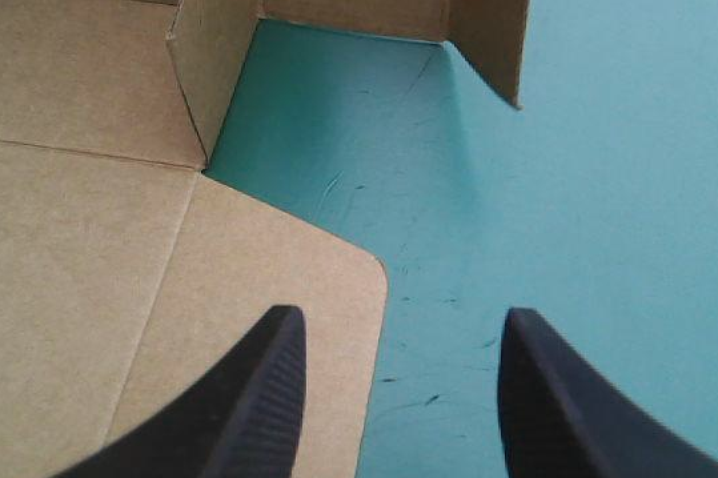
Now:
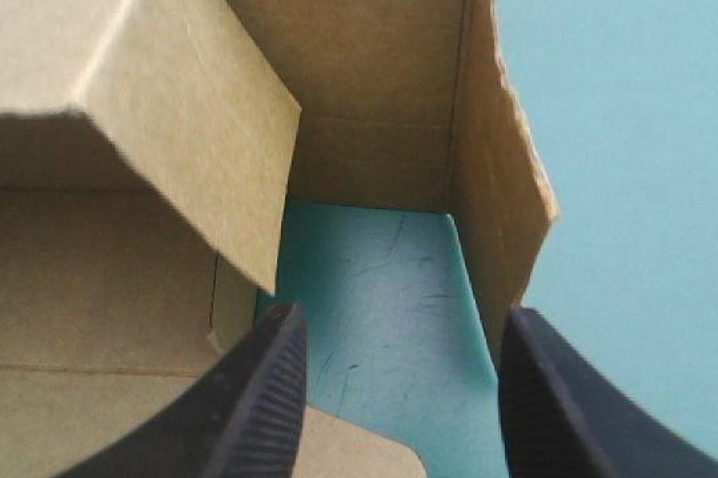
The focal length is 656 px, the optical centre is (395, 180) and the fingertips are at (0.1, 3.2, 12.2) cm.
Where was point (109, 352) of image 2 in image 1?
[66, 133]
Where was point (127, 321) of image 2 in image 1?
[89, 108]
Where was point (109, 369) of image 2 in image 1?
[63, 147]
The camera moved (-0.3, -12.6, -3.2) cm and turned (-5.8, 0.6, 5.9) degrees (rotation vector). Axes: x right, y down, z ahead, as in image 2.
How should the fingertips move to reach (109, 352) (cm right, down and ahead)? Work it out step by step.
Same point in image 1: (66, 133)
Lens distortion: small
With the camera's turn undone = (66, 133) rotated by (5.8, -0.6, -5.9) degrees = (47, 100)
Shift in y = 100 − 352 = -252 px
Pixels from centre = 100 − 180 = -80 px
Depth = (focal length × move down − pixels from centre × move ahead) / shift = (656 × (-12.6) − (-80) × (-3.2)) / (-252) = (-8265.6 − 256) / (-252) = -8521.6 / (-252) = 33.8 cm
Right of the camera ≈ -14.5 cm
Down from the camera ≈ 8.7 cm
From the fingertips = (right, down, depth) − fingertips = (-14.5, 8.7, 33.8) − (0.1, 3.2, 12.2) = (-14.6, 5.5, 21.6) cm
Between the fingers? no
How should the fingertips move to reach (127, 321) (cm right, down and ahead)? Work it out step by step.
Same point in image 1: (89, 108)
Lens distortion: small
With the camera's turn undone = (89, 108) rotated by (5.8, -0.6, -5.9) degrees = (67, 72)
Shift in y = 72 − 321 = -249 px
Pixels from centre = 72 − 180 = -108 px
Depth = (focal length × move down − pixels from centre × move ahead) / shift = (656 × (-12.6) − (-108) × (-3.2)) / (-249) = (-8265.6 − 345.6) / (-249) = -8611.2 / (-249) = 34.6 cm
Right of the camera = (x − centre x) × depth / focal length = (127 − 395) × 34.6 / 656 = -14.1 cm
Down from the camera = (y − centre y) × depth / focal length = (321 − 180) × 34.6 / 656 = 7.4 cm
From the fingertips = (right, down, depth) − fingertips = (-14.1, 7.4, 34.6) − (0.1, 3.2, 12.2) = (-14.2, 4.2, 22.4) cm
Between the fingers? no
